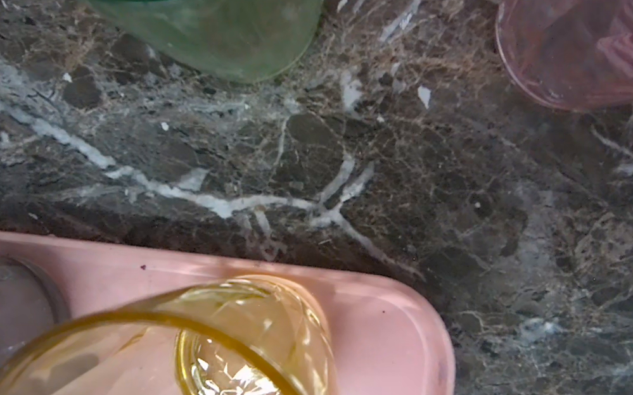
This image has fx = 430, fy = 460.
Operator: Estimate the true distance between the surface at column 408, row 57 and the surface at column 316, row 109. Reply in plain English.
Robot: I get 4.3 cm.
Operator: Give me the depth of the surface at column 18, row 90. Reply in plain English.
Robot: I'd say 19.4 cm.
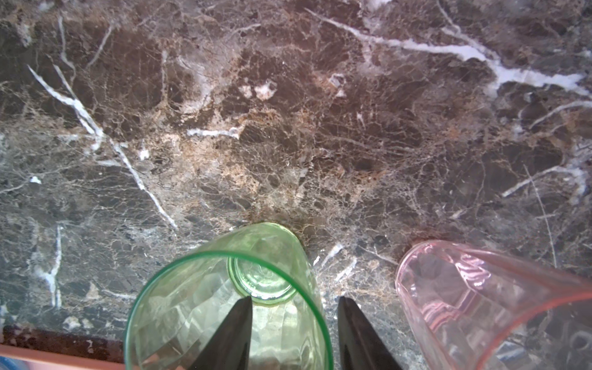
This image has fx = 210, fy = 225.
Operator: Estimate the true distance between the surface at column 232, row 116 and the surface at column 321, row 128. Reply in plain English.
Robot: I get 7.0 cm.
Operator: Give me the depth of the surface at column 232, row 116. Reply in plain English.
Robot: I'd say 16.2 cm.
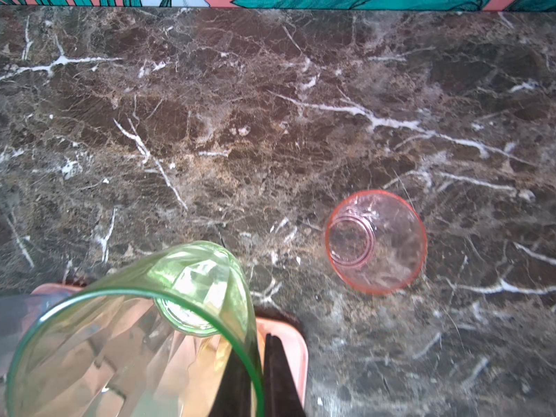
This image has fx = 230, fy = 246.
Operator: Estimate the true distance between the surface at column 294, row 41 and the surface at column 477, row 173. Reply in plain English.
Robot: I get 28.1 cm.
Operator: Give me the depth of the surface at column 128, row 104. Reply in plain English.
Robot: I'd say 32.7 cm.
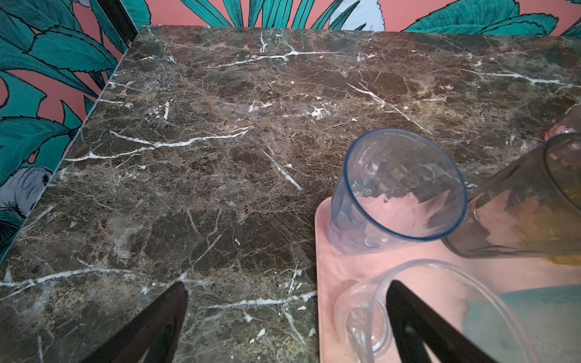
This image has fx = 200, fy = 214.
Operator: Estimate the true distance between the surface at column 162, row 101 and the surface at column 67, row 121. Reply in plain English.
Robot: I get 18.4 cm.
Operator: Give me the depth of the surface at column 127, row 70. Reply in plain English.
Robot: I'd say 40.7 cm.
